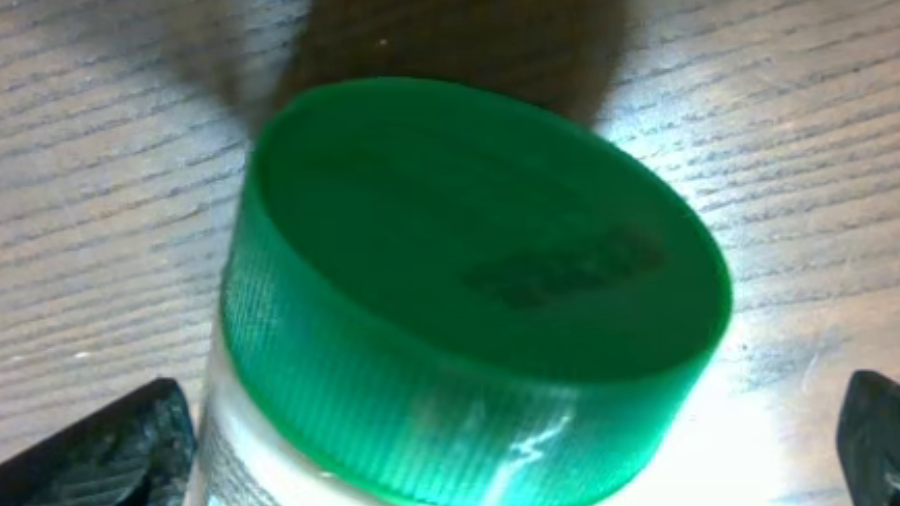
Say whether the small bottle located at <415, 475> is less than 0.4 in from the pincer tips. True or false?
False.
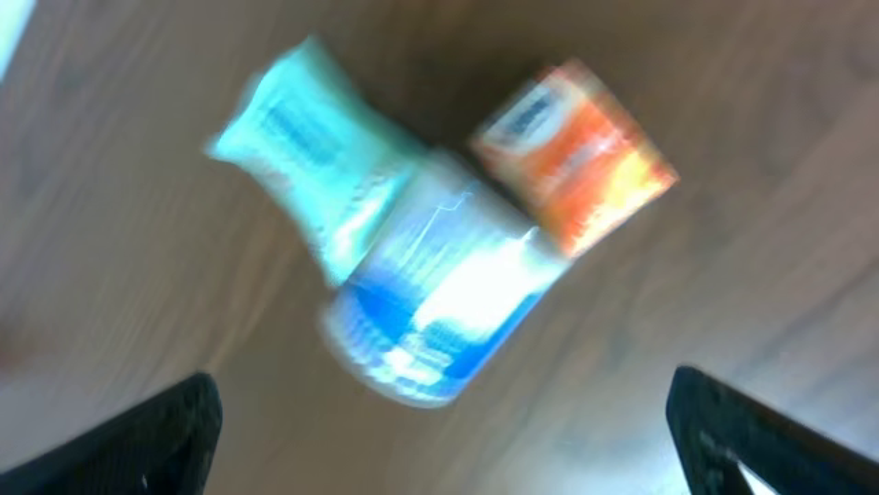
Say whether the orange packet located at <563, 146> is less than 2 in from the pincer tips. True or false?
False.
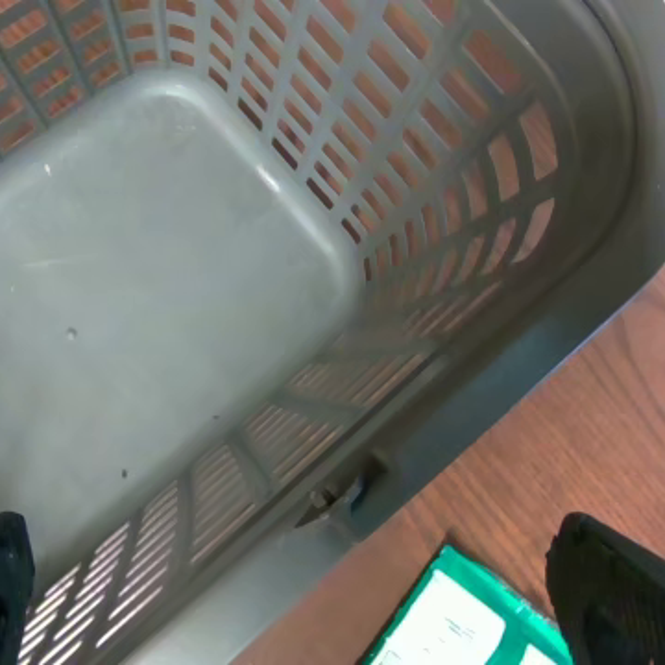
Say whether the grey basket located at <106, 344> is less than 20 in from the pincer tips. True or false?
True.
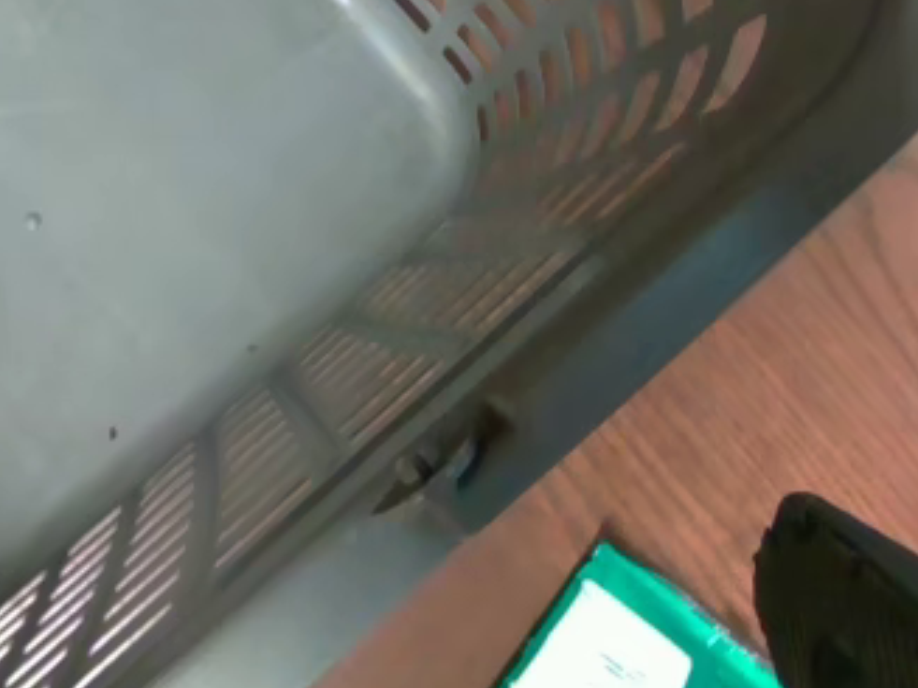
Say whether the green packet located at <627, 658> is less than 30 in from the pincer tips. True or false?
True.
